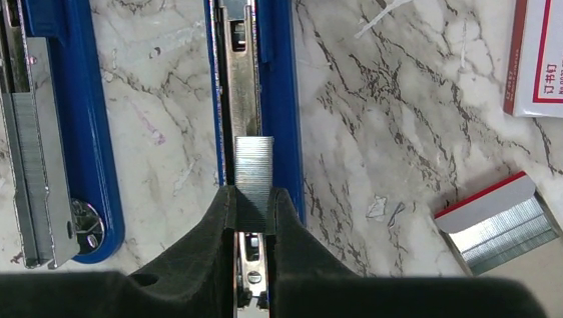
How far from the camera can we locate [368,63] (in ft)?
0.56

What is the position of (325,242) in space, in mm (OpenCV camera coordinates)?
(19, 37, 195)

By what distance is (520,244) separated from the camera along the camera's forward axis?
18.1 centimetres

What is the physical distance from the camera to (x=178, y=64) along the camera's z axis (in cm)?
18.3

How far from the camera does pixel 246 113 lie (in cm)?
15.7

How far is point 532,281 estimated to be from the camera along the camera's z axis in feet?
0.60

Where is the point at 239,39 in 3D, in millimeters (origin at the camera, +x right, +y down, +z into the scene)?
(-15, -42, 150)

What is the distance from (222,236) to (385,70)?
10.5cm

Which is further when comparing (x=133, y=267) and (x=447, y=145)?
(x=133, y=267)

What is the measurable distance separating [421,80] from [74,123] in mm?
147

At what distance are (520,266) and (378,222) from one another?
0.06 meters

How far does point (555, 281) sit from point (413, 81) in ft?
0.34

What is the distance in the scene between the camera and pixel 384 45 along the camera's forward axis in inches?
6.63

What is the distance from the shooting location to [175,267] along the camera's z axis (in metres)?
0.08

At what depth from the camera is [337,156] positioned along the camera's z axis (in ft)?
0.60

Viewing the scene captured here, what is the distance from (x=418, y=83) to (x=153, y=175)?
12.1 centimetres

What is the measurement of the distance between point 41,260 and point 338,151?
0.13 metres

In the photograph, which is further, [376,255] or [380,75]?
[376,255]

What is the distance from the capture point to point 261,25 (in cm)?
14.8

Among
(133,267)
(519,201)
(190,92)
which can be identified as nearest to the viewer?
(519,201)

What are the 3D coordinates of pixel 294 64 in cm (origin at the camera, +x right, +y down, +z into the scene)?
(0.5, -3.7, 16.9)

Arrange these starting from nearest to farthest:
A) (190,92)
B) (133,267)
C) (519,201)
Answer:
(519,201) < (190,92) < (133,267)

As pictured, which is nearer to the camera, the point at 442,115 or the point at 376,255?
the point at 442,115
